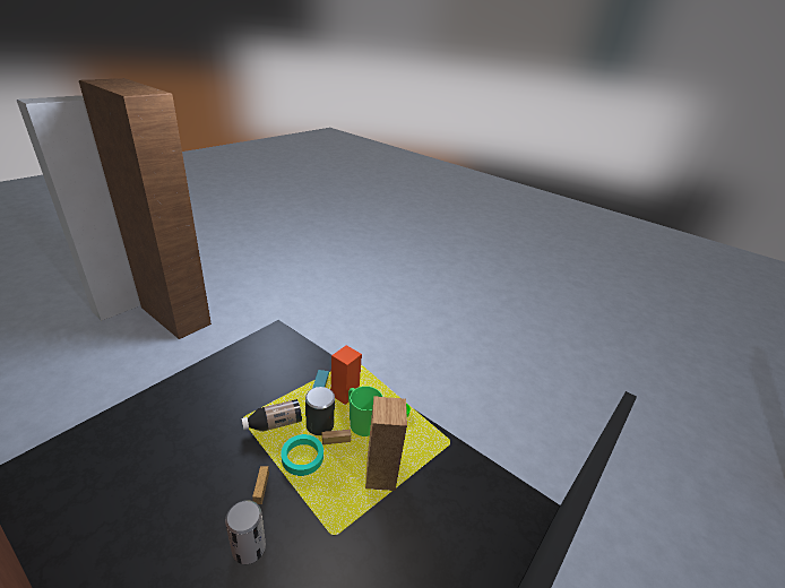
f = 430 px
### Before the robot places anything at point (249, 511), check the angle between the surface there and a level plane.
0 degrees.

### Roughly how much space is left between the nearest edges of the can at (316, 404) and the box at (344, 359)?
0.061 m.

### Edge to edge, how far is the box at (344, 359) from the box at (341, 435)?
0.106 m.

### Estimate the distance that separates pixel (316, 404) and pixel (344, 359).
0.145 m.

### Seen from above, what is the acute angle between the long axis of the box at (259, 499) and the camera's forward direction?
6 degrees.

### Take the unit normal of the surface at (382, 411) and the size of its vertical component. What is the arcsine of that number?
90 degrees.

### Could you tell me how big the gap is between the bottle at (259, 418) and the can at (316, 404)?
0.010 m.

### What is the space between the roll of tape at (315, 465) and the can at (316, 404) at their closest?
0.018 m.

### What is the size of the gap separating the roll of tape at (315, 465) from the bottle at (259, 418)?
0.043 m.

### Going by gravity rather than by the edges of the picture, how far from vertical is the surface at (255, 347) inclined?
90 degrees.

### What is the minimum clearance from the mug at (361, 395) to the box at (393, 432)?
0.071 m.

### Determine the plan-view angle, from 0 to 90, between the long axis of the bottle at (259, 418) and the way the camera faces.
62 degrees.

